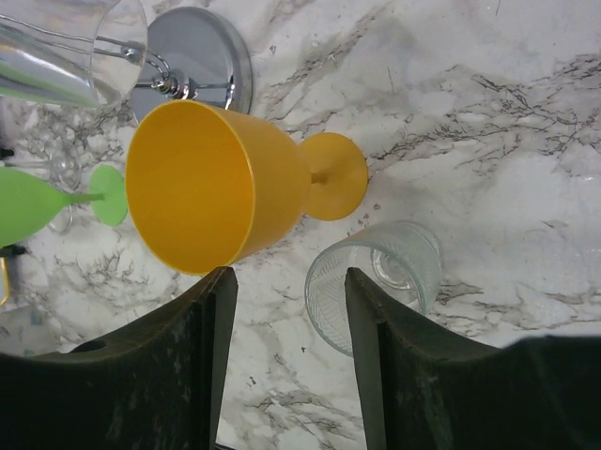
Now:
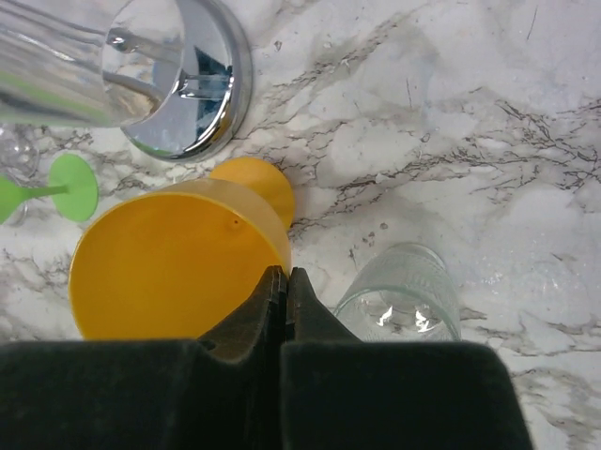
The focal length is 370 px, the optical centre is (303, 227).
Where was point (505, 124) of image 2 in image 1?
[483, 97]
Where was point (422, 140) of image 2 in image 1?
[406, 121]
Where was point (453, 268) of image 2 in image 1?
[445, 243]
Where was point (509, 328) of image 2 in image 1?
[507, 301]
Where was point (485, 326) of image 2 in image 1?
[482, 301]
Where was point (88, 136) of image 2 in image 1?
[120, 148]
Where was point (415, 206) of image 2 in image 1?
[404, 185]
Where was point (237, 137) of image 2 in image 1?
hidden
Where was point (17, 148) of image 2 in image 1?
[64, 164]
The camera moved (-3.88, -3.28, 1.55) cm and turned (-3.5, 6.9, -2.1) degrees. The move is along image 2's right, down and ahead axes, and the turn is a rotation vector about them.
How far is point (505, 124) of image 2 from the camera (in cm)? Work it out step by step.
In image 1: (483, 97)
Lens distortion: small
Without the rotation = (483, 97) rotated by (3.5, -6.9, 2.1) degrees = (439, 84)
Parallax in x = 439 - 505 = -66 px
Pixels from centre = 439 - 303 = 136 px
Depth = (focal length * move right - pixels from centre * move ahead) / parallax = (370 * (-3.88) - 136 * 1.55) / (-66) = (-1435.6 - 210.8) / (-66) = -1646.4 / (-66) = 24.9 cm
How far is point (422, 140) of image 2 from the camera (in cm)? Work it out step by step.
In image 1: (406, 121)
Lens distortion: small
Without the rotation = (406, 121) rotated by (3.5, -6.9, 2.1) degrees = (365, 102)
Parallax in x = 365 - 422 = -57 px
Pixels from centre = 365 - 303 = 62 px
Depth = (focal length * move right - pixels from centre * move ahead) / parallax = (370 * (-3.88) - 62 * 1.55) / (-57) = (-1435.6 - 96.1) / (-57) = -1531.7 / (-57) = 26.9 cm
